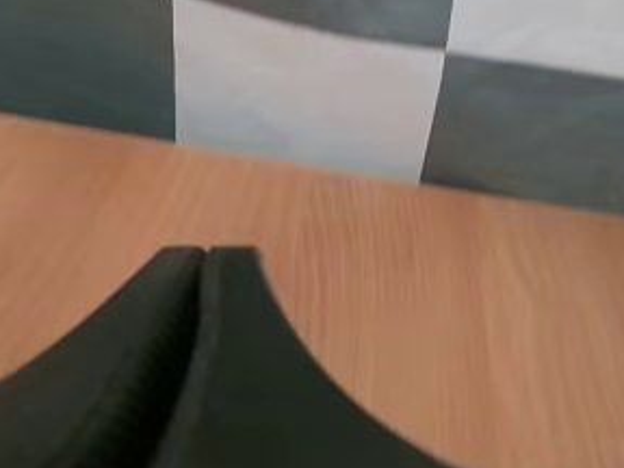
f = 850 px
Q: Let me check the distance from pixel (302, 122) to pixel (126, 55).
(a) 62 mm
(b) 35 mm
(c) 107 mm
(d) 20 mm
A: (c) 107 mm
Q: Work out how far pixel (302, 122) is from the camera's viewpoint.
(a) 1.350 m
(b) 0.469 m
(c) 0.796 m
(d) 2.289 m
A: (b) 0.469 m
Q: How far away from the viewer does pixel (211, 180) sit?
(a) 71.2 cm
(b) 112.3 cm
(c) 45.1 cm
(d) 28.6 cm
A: (c) 45.1 cm
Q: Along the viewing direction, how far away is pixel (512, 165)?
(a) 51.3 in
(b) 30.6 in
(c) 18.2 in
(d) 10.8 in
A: (c) 18.2 in
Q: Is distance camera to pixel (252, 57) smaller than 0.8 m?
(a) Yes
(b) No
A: (a) Yes
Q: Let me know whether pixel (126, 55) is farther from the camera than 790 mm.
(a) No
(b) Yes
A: (a) No
